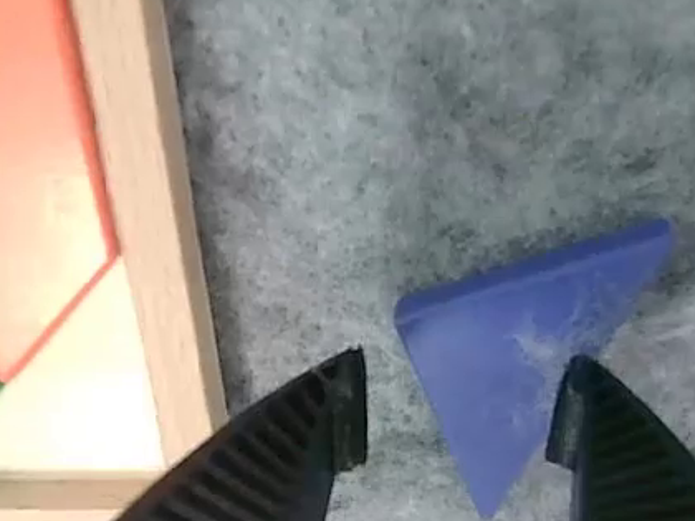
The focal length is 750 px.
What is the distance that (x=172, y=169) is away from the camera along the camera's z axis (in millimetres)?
117

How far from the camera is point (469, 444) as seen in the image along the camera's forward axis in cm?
13.4

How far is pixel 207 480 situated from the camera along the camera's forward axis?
0.314 feet

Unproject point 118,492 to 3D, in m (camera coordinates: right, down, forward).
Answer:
(-0.044, 0.045, 0.150)

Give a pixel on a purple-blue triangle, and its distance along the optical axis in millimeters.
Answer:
(527, 339), 124 millimeters

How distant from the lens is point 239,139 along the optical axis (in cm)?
12.2

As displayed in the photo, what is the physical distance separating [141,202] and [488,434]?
71 millimetres

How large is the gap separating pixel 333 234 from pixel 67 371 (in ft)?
0.18

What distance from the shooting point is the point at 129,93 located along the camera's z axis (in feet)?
0.36

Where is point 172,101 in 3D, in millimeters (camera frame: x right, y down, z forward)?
(-26, -24, 115)

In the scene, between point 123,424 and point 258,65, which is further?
point 123,424

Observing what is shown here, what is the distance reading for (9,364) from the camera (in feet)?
0.43

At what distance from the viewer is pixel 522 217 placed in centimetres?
12.2

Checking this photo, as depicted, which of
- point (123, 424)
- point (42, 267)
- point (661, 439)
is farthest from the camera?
point (123, 424)

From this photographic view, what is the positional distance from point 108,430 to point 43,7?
79 millimetres

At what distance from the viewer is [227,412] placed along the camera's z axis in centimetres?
14.3

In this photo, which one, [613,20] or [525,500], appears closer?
[613,20]

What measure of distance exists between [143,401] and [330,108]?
6.6cm
